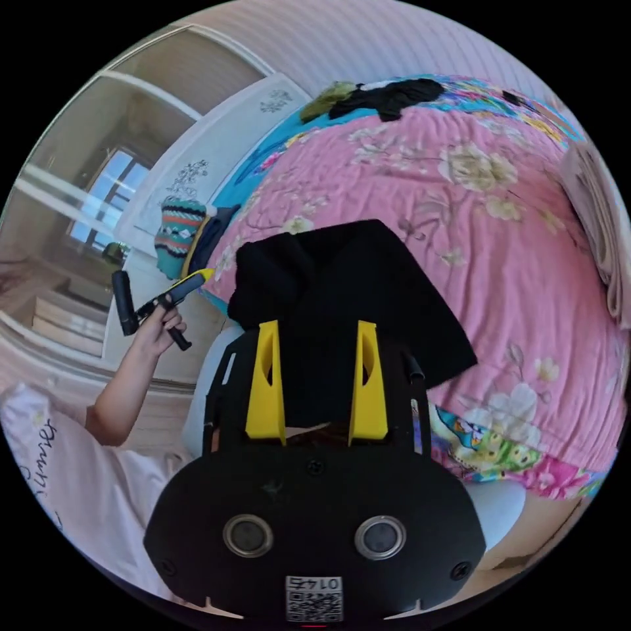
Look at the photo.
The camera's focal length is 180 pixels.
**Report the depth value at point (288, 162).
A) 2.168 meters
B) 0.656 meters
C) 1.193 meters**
B)

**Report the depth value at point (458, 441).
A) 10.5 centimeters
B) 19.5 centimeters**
B)

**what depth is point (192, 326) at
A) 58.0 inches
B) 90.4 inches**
A)

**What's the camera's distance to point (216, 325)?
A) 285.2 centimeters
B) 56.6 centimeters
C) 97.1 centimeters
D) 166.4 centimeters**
D)

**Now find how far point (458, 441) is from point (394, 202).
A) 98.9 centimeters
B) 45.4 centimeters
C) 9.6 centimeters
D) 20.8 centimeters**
B)

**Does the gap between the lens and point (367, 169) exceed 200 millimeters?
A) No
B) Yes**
B)

